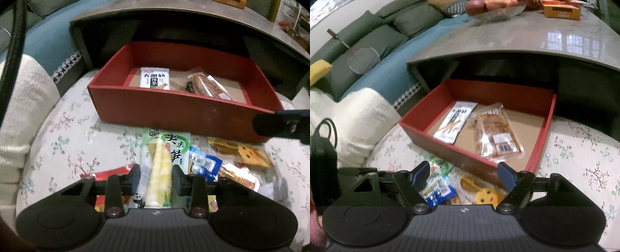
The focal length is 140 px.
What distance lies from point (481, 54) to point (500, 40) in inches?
2.18

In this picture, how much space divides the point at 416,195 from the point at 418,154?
10.46 inches

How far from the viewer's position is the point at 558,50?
0.161 meters

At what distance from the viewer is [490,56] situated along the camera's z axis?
243 millimetres

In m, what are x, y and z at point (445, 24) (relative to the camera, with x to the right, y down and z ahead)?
(-0.091, -0.520, 0.564)

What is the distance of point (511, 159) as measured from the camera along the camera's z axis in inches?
9.34

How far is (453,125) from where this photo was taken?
0.328 metres

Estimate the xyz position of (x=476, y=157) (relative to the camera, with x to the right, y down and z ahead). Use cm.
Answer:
(1.5, 3.4, 18.5)

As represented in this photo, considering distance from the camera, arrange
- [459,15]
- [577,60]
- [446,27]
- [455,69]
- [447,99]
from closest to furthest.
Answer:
1. [577,60]
2. [455,69]
3. [447,99]
4. [446,27]
5. [459,15]

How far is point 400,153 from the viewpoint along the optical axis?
34.3cm

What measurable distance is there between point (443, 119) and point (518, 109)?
18.9cm

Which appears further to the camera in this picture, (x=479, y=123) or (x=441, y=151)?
(x=479, y=123)

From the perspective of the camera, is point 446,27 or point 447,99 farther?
point 446,27

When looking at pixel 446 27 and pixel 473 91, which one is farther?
pixel 446 27

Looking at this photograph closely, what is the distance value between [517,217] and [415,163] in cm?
28.9

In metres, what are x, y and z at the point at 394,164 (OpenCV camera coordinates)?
(-0.175, 0.083, 0.325)

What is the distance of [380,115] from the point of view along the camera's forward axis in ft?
1.213

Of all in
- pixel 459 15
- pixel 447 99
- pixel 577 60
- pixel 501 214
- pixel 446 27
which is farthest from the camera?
pixel 459 15

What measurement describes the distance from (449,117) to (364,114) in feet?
0.815

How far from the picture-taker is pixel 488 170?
19.7 centimetres

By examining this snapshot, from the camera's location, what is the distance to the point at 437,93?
368mm

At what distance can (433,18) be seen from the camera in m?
0.970

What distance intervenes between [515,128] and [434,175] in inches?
7.26
